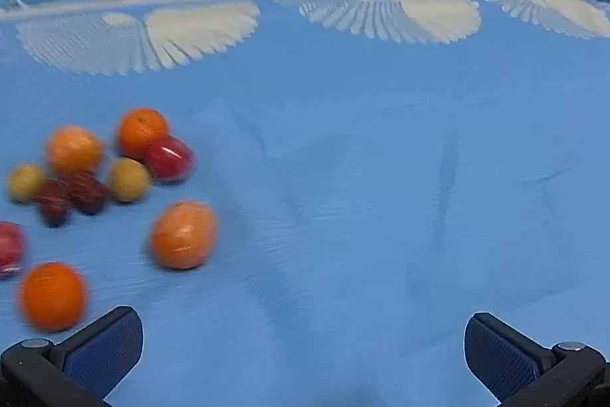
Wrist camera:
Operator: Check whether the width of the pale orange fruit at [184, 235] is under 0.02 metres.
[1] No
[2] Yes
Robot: 1
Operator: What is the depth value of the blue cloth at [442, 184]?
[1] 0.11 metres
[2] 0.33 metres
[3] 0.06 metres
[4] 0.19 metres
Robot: 2
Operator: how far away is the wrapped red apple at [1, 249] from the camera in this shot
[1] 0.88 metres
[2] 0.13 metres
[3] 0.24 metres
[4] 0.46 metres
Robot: 3
